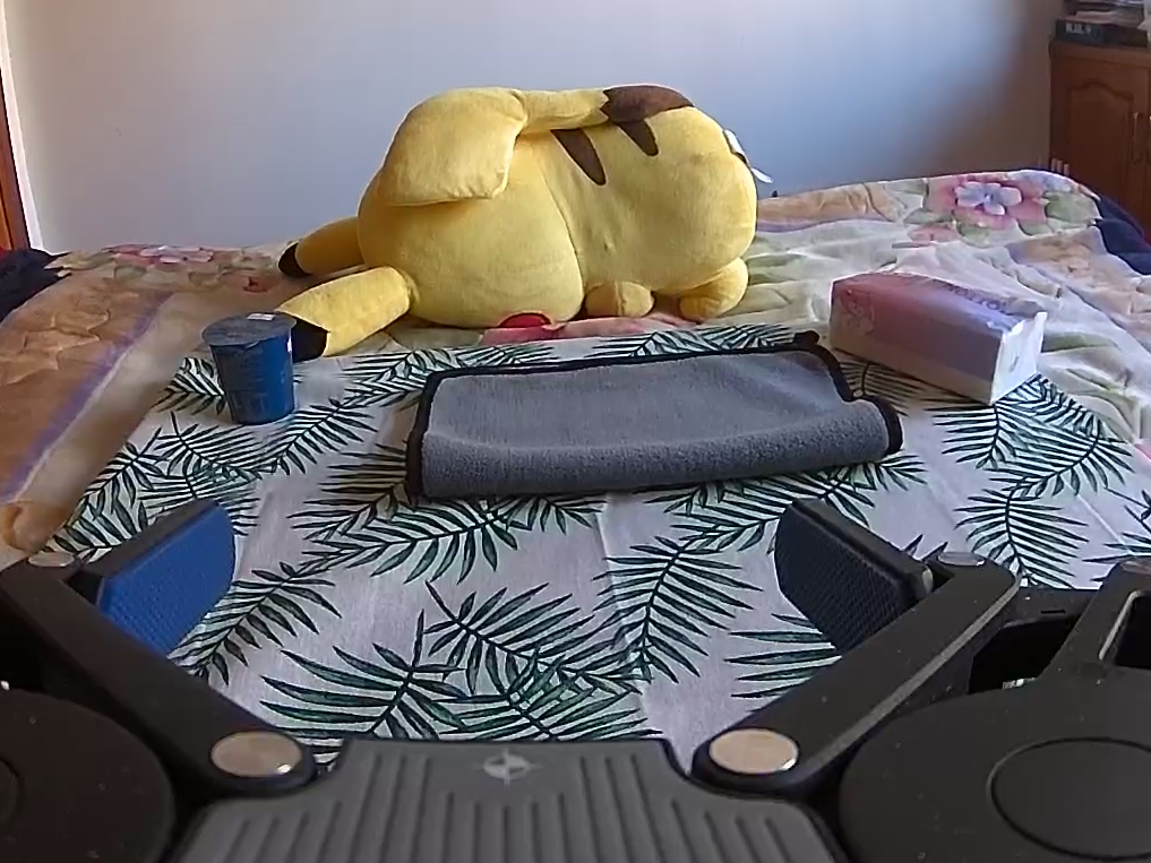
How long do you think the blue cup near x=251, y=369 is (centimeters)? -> 7.9 cm.
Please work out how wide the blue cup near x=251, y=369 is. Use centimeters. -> 5.6 cm.
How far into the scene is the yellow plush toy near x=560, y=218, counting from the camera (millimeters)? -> 775 mm.
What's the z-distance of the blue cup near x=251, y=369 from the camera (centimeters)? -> 56.7 cm.
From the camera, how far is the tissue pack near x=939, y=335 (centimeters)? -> 54.8 cm.
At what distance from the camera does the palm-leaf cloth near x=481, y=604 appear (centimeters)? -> 38.2 cm.
